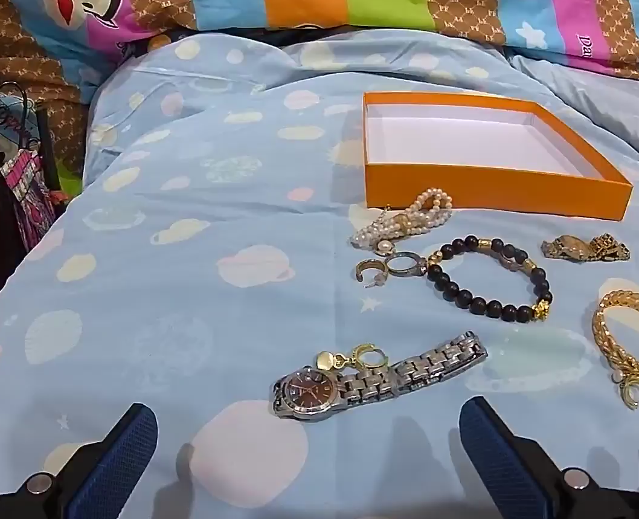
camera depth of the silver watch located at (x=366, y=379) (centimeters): 15
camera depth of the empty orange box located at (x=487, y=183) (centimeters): 22
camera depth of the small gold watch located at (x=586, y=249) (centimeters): 19
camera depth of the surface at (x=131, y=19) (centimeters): 51
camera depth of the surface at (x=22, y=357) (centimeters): 17
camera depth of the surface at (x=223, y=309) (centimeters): 19
